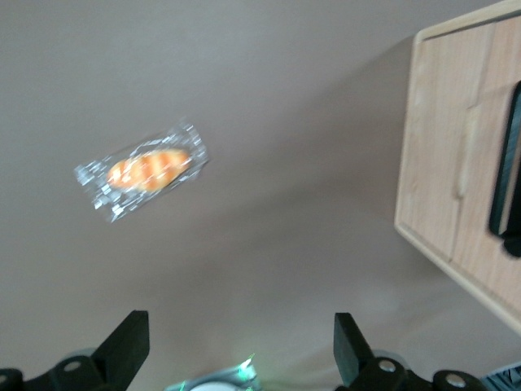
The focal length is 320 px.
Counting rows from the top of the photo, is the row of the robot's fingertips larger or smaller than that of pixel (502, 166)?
Larger.

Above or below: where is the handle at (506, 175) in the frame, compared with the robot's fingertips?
Above.

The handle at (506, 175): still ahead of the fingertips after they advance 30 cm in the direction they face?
No.

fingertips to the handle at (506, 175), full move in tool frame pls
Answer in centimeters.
Right 27.9 cm, up 4.8 cm and forward 18.7 cm.

